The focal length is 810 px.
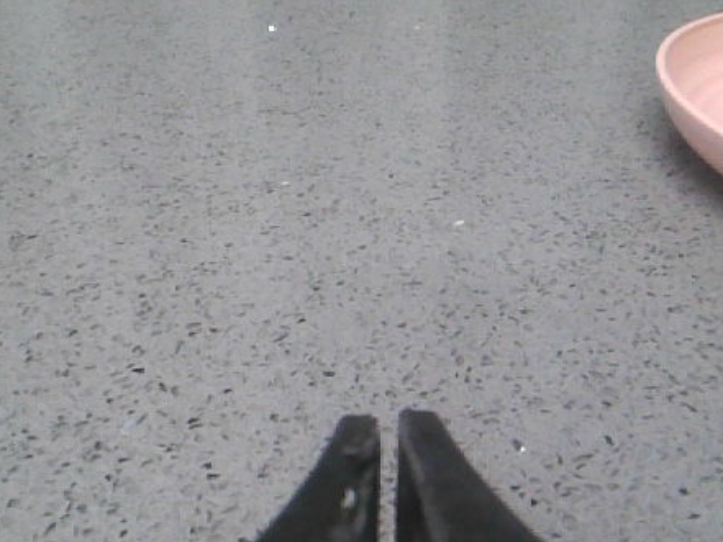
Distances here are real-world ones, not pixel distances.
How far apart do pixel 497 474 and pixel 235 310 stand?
0.279 ft

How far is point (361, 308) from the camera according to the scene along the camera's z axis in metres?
0.22

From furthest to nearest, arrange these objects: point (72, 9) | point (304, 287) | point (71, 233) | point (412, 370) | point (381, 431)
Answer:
point (72, 9)
point (71, 233)
point (304, 287)
point (412, 370)
point (381, 431)

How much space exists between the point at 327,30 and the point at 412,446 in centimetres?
35.0

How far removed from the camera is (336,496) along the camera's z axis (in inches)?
3.40

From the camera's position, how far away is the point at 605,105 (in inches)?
13.32

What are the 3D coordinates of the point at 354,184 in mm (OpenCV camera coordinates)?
(-2, -30, 279)

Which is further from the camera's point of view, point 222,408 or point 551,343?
point 551,343

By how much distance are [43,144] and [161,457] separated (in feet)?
0.55

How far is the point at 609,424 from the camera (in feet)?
0.60

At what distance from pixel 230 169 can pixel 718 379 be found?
0.17 meters

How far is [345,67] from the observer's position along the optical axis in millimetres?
373

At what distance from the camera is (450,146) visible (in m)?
0.30

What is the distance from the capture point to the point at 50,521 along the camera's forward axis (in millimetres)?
162

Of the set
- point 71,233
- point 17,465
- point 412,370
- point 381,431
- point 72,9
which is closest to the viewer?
point 381,431

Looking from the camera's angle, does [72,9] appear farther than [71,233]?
Yes

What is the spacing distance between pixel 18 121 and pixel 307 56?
13.3cm

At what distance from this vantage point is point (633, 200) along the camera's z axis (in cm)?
27.1

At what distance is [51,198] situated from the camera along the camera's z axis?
268 mm

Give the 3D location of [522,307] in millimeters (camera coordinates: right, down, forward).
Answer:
(44, 10, 221)

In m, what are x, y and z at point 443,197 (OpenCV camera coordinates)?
(0.028, -0.025, 0.272)

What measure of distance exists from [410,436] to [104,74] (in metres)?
0.30
